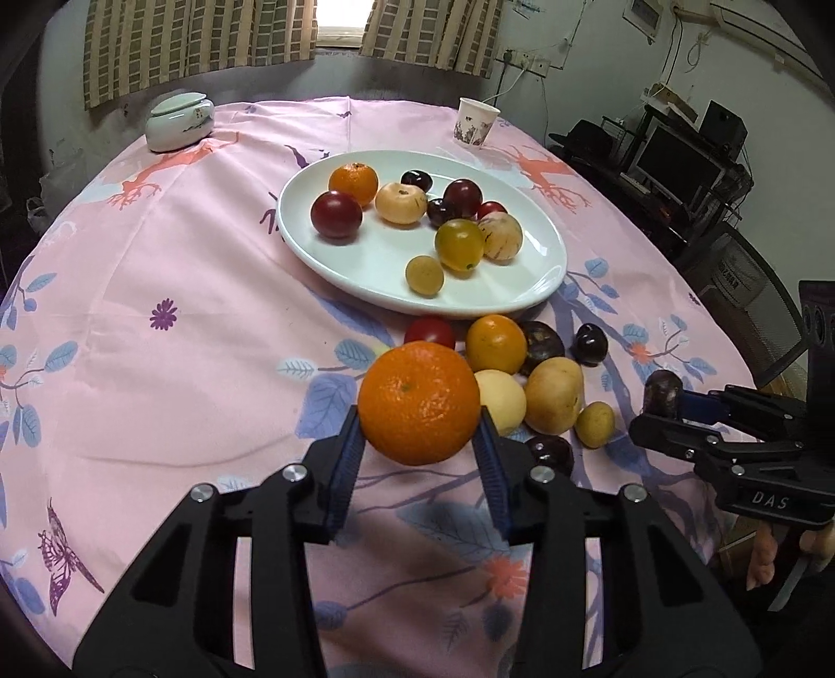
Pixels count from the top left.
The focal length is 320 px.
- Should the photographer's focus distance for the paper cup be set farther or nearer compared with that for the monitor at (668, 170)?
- Nearer.
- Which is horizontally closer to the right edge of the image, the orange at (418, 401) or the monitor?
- The monitor.
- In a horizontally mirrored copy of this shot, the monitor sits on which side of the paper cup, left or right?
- Left.
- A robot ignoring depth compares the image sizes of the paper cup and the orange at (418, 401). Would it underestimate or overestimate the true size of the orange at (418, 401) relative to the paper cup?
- Overestimate.
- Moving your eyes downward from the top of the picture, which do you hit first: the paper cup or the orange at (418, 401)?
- The paper cup.
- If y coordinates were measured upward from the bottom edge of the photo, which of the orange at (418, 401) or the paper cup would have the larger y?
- The paper cup.
